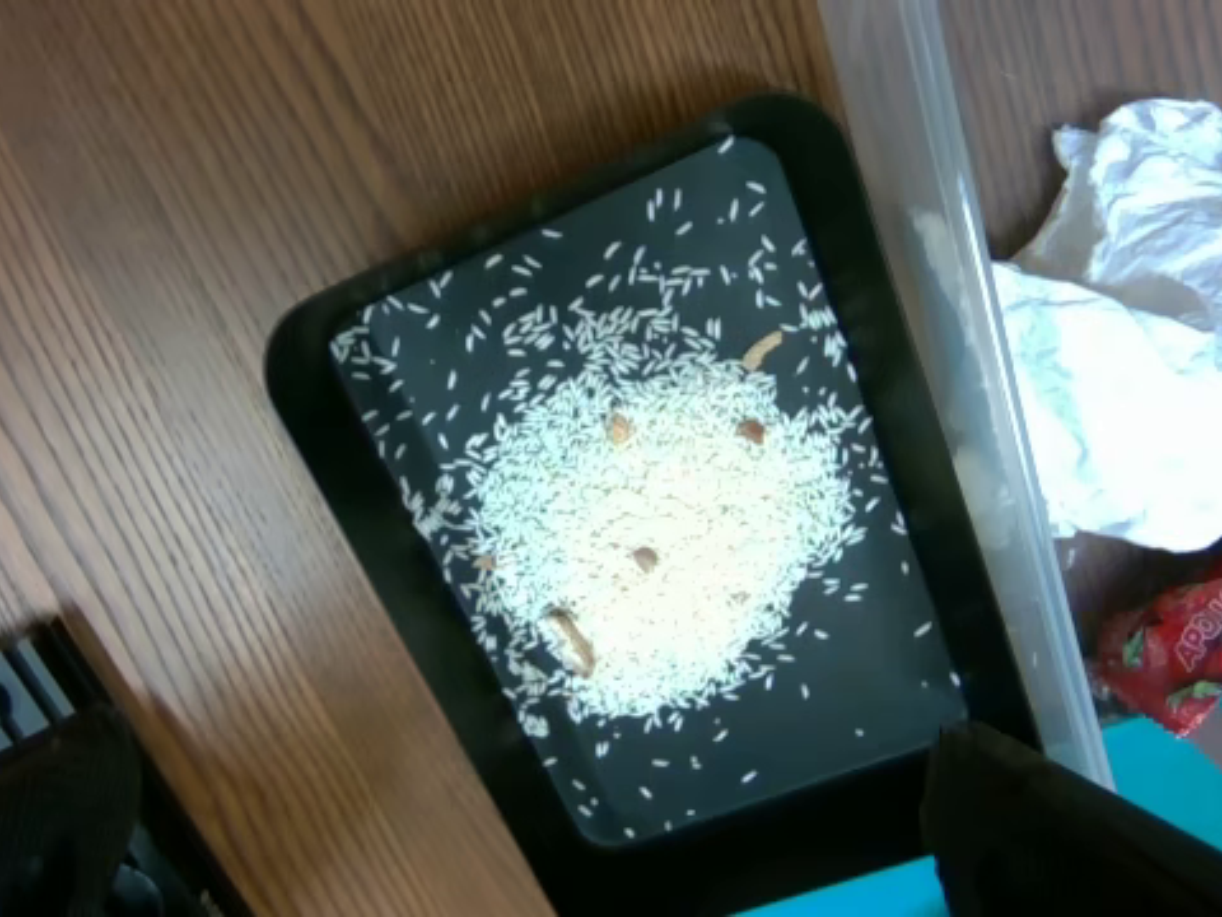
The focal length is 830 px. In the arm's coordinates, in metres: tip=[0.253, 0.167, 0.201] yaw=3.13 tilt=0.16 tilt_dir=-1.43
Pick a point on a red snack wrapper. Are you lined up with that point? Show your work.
Red snack wrapper: pixel (1179, 648)
Where the gripper would land: (548, 386)
Gap right in the picture ~ 0.210 m
Gap up in the picture ~ -0.076 m
Picture right, in the arm's axes = (cos(yaw), sin(yaw)) = (cos(3.13), sin(3.13)) = (-1.000, 0.012)
Picture up, in the arm's axes = (-sin(yaw), cos(yaw)) = (-0.012, -1.000)
Move = gap right * picture right + gap up * picture up = 0.210 * (-1.000, 0.012) + (-0.076) * (-0.012, -1.000) = (-0.209, 0.079) m
New position = tip + move = (0.253, 0.167) + (-0.209, 0.079) = (0.044, 0.246) m
Length of the move = sqrt((-0.209)**2 + 0.079**2) = 0.223 m
Lined up (within 0.02 m)? 0.223 >= 0.02, so no
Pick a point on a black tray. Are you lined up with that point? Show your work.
Black tray: pixel (851, 734)
Where the gripper would land: (548, 386)
Gap right in the picture ~ 0.125 m
Gap up in the picture ~ -0.142 m
Picture right, in the arm's axes = (cos(yaw), sin(yaw)) = (cos(3.13), sin(3.13)) = (-1.000, 0.012)
Picture up, in the arm's axes = (-sin(yaw), cos(yaw)) = (-0.012, -1.000)
Move = gap right * picture right + gap up * picture up = 0.125 * (-1.000, 0.012) + (-0.142) * (-0.012, -1.000) = (-0.123, 0.143) m
New position = tip + move = (0.253, 0.167) + (-0.123, 0.143) = (0.130, 0.310) m
Length of the move = sqrt((-0.123)**2 + 0.143**2) = 0.189 m
Lined up (within 0.02 m)? 0.189 >= 0.02, so no
